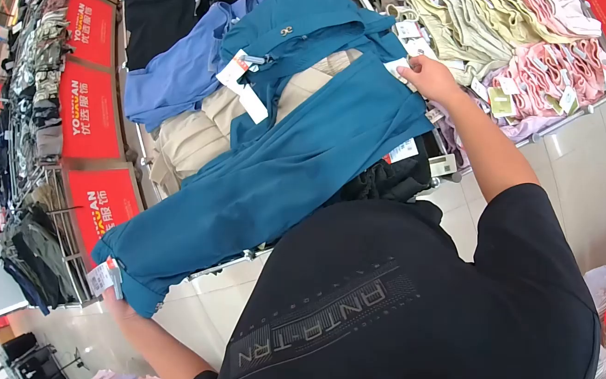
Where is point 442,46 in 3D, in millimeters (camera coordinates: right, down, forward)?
(329, -348, 565)

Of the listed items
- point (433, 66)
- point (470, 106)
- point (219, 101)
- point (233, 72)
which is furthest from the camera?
point (219, 101)

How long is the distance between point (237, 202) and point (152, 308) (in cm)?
28.2

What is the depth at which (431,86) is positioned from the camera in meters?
0.467

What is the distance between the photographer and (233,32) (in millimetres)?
570

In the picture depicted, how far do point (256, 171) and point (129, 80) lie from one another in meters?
0.595

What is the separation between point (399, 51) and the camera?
56.1 centimetres

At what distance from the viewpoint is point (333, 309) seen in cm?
25.7

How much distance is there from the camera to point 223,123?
751 millimetres

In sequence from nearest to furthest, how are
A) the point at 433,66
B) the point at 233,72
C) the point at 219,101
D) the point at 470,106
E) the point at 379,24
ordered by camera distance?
the point at 470,106 < the point at 433,66 < the point at 379,24 < the point at 233,72 < the point at 219,101

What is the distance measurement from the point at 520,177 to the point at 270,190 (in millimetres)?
454

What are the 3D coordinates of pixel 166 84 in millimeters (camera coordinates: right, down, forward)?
(-412, -298, 732)

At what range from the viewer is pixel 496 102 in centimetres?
54.5

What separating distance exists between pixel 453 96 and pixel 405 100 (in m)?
0.118

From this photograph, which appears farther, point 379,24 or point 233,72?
point 233,72

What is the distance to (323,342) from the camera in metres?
0.233

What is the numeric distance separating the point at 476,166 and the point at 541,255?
228 mm

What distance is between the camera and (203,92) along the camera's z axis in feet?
2.444

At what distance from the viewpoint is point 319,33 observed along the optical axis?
1.814ft

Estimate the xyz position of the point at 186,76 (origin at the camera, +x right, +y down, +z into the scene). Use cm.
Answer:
(-34.6, -31.5, 72.5)

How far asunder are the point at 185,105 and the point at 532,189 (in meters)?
0.862

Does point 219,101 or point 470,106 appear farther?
point 219,101
